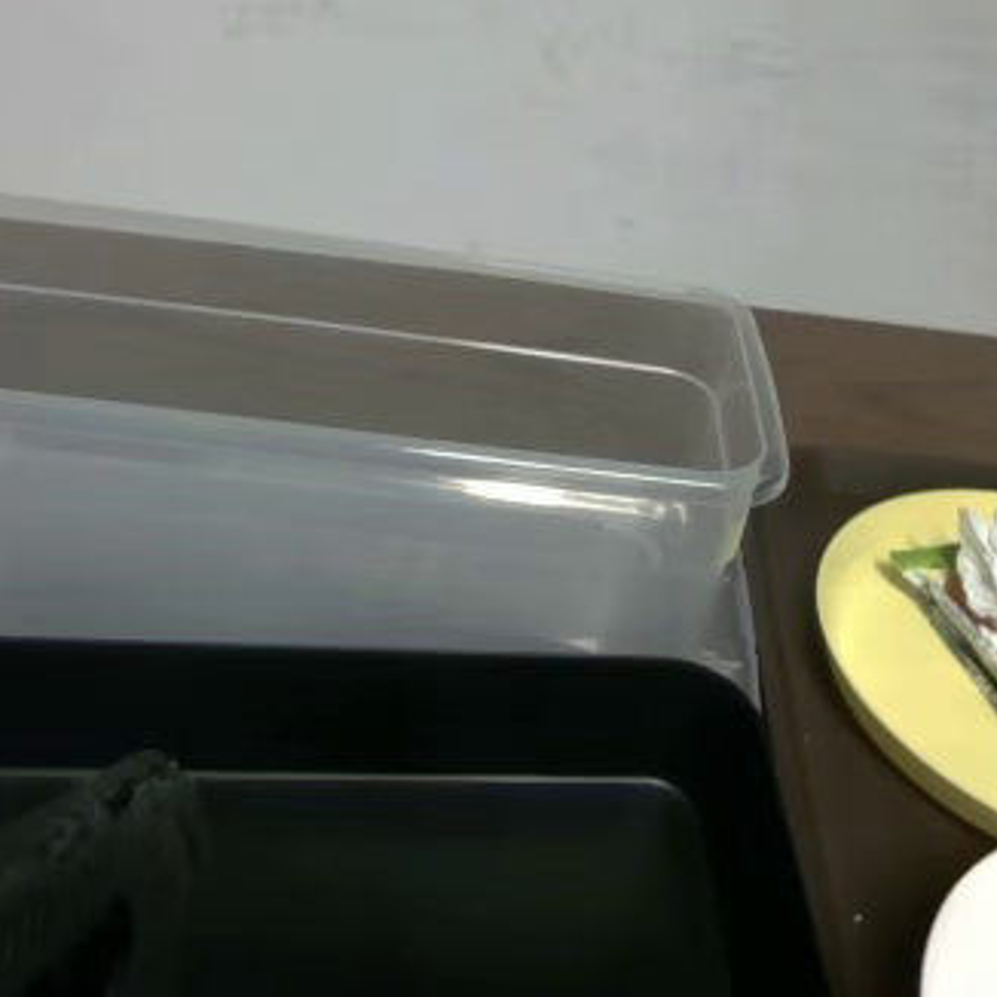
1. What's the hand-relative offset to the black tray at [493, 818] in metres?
left 0.041, down 0.143, forward 0.133
